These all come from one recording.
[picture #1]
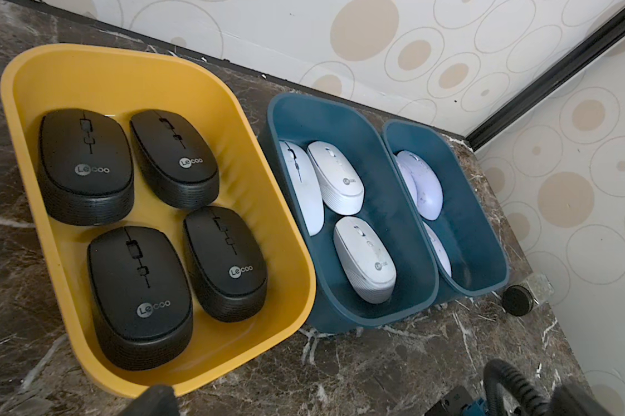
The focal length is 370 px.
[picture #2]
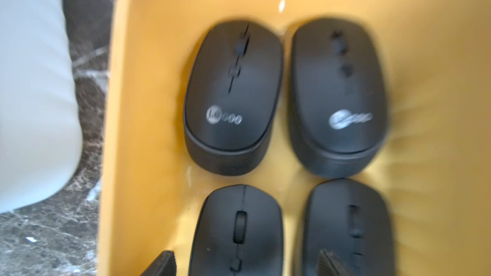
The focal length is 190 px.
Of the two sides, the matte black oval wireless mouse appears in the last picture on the right.
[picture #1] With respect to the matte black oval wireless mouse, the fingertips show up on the right side of the frame.
